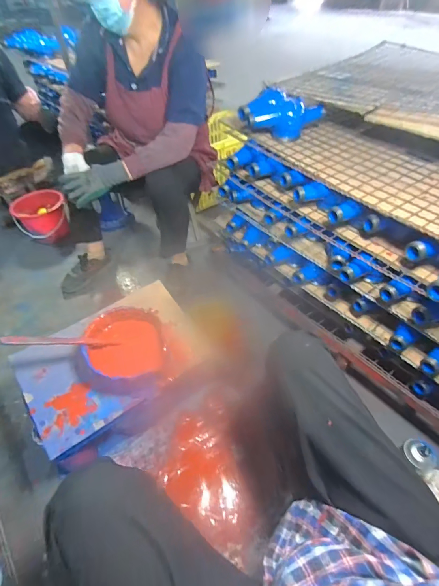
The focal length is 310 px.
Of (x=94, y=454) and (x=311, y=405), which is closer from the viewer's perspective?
(x=311, y=405)

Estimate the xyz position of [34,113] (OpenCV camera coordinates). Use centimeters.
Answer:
(-84.5, -81.7, 141.7)

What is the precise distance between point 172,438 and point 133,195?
3.733ft

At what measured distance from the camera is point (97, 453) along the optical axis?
771mm

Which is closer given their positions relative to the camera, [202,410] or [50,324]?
[202,410]

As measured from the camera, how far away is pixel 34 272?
1.29 metres

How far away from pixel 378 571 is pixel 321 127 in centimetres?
100.2

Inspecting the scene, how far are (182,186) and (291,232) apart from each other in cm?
40.3

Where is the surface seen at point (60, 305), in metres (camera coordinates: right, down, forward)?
(-0.604, 0.049, 1.180)

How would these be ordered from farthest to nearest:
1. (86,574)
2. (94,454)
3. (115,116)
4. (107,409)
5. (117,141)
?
1. (117,141)
2. (115,116)
3. (94,454)
4. (107,409)
5. (86,574)

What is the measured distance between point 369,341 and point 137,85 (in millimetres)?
963

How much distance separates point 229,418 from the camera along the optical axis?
2.668 ft

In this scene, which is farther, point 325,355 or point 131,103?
point 131,103

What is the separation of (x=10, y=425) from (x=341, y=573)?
875 millimetres

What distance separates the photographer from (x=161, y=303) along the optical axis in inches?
31.41

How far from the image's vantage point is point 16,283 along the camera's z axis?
1.24 metres

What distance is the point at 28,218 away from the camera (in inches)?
51.67

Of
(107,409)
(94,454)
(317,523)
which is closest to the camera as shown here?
(317,523)

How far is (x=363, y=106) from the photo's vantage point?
0.75 meters

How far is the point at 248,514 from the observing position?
0.69 meters

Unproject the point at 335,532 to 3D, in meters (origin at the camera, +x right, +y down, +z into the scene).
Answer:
(0.155, 0.319, 0.414)

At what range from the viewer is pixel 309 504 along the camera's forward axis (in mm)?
459

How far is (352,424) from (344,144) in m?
0.74
